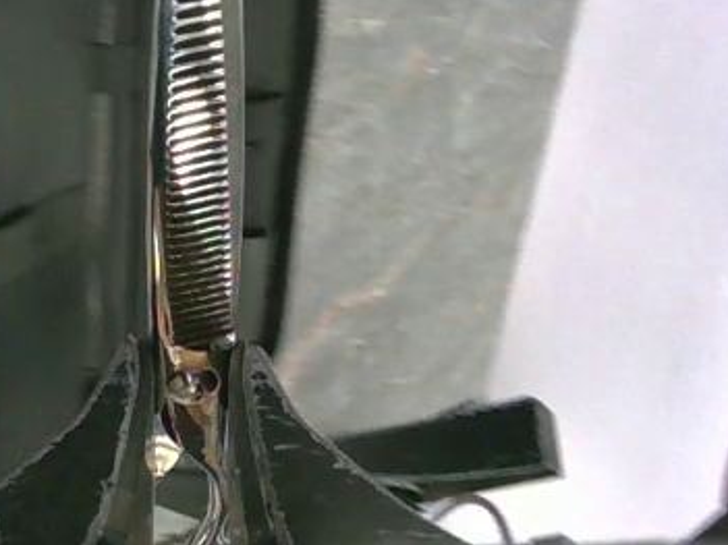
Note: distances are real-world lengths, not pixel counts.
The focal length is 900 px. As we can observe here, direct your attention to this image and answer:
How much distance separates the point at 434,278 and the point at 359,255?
0.117 metres

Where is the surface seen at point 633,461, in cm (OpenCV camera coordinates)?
(22.3, 16.0, 81.4)

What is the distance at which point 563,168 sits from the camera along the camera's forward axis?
81.5 centimetres

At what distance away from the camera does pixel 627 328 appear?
0.805 metres

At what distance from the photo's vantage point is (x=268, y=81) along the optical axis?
0.408m

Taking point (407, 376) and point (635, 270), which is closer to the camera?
point (407, 376)

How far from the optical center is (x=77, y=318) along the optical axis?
1.140 feet

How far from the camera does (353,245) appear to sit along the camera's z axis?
54.4 centimetres

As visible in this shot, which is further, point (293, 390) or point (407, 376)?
point (407, 376)

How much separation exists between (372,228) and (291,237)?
97mm

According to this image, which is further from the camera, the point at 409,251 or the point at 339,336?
the point at 409,251

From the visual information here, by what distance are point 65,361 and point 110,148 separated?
0.286 feet

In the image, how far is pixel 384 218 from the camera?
1.869ft

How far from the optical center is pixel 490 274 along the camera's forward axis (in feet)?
2.479

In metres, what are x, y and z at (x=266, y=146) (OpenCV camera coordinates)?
(-0.046, -0.059, 0.415)

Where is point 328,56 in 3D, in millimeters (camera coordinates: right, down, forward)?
(-20, -111, 466)

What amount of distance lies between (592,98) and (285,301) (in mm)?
422

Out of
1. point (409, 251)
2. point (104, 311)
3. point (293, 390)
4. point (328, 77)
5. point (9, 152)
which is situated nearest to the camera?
point (9, 152)

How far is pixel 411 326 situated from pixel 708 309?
0.878 ft

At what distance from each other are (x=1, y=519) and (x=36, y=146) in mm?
243

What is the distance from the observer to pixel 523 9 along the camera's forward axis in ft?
2.172

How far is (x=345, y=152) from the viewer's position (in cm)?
50.7

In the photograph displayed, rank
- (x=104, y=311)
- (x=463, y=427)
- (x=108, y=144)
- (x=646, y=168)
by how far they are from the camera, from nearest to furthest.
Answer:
(x=463, y=427), (x=108, y=144), (x=104, y=311), (x=646, y=168)
